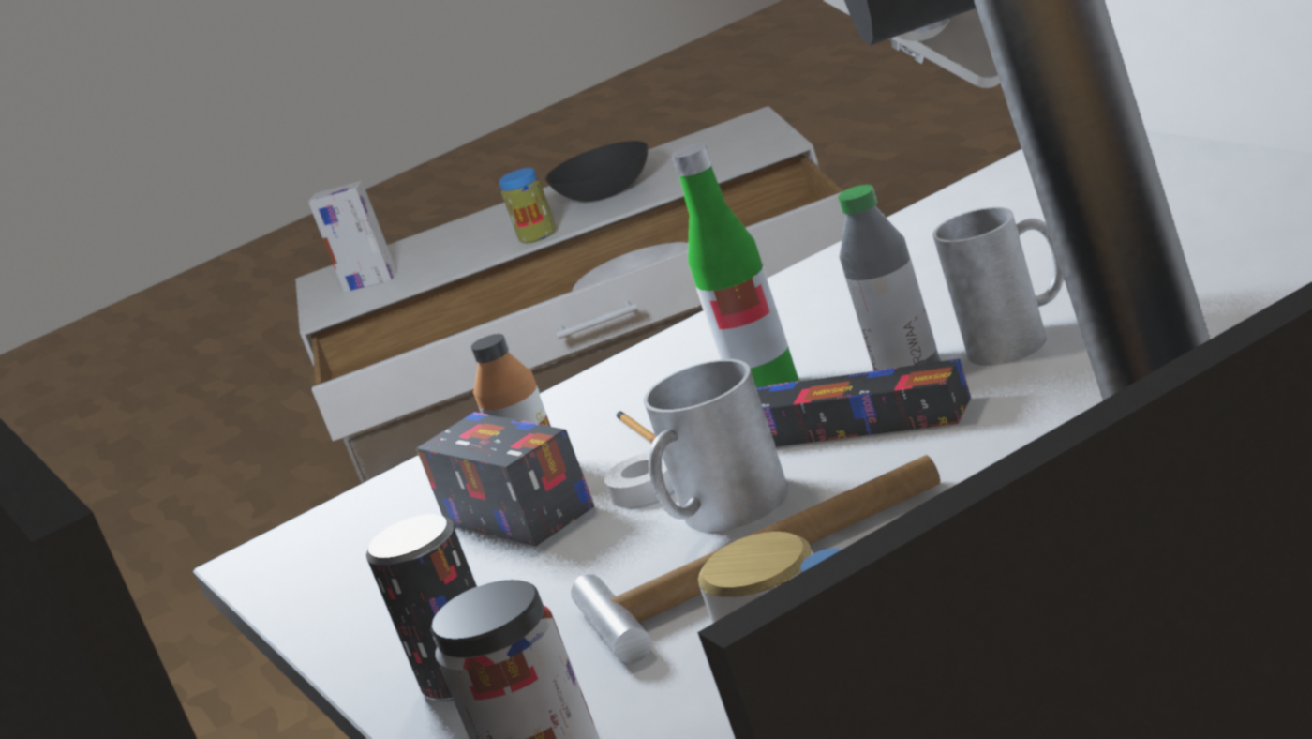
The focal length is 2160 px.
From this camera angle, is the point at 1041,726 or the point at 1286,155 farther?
the point at 1286,155

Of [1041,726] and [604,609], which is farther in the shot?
[604,609]

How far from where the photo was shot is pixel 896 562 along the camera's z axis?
80.7 cm

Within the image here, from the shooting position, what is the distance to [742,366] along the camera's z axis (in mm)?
1678

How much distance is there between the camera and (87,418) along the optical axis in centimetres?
500.3

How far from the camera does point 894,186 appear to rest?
4701mm

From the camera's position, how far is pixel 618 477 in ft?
5.825

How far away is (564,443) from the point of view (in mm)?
1758

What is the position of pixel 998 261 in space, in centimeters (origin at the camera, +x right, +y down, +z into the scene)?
(27.8, -8.8, 175.6)

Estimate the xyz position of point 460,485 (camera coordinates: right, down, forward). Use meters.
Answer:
(-0.162, 0.096, 1.794)

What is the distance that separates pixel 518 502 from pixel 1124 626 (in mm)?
918

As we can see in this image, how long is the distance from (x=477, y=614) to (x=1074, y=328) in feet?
2.202

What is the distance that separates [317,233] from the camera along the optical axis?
19.279ft

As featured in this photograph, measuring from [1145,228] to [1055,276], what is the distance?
61.6cm

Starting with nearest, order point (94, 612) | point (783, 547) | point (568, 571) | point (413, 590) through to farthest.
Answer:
1. point (94, 612)
2. point (783, 547)
3. point (413, 590)
4. point (568, 571)

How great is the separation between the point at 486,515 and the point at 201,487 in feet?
8.789

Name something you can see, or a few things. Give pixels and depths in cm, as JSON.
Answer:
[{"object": "can", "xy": [420, 588], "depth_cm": 151.6}, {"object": "box", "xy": [506, 477], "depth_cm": 173.0}]

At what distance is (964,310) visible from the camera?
178.3 cm
